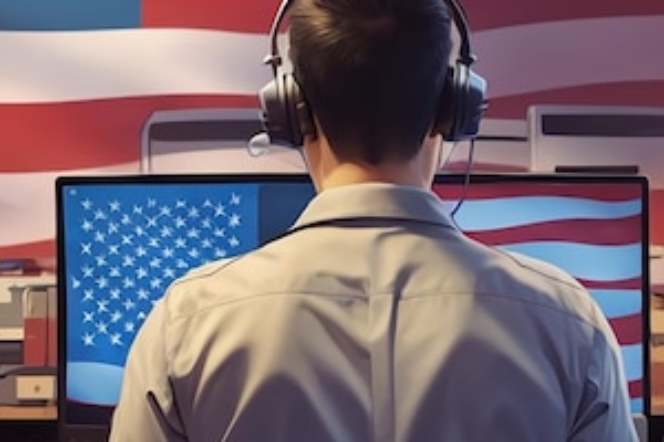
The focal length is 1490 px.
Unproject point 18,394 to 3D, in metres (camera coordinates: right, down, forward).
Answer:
(-0.70, 0.39, 3.32)

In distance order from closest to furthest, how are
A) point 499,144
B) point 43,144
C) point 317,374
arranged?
point 317,374 → point 499,144 → point 43,144

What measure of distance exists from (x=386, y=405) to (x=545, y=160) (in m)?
1.87

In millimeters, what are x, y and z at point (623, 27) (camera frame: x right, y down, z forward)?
(884, -588, 4580)

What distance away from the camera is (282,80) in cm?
156

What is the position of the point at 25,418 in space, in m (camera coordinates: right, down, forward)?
(-0.64, 0.41, 3.11)

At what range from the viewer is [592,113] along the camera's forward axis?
325 centimetres

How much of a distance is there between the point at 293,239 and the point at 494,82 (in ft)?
10.4

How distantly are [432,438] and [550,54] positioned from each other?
11.0 ft

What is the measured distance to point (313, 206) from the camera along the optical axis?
1508 mm

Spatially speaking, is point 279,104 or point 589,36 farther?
point 589,36

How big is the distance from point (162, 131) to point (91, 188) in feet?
4.47

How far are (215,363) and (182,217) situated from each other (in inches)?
28.9

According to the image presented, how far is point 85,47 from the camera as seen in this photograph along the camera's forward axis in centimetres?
455

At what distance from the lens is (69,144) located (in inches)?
178

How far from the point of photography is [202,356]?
1.42 metres

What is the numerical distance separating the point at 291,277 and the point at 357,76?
22 cm

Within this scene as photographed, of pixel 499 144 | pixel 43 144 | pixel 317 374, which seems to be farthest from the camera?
pixel 43 144

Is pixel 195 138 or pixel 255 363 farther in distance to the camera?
pixel 195 138

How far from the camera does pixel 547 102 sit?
4560mm

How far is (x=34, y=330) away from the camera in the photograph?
11.1 feet

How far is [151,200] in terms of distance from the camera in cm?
212

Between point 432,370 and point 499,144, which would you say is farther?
point 499,144
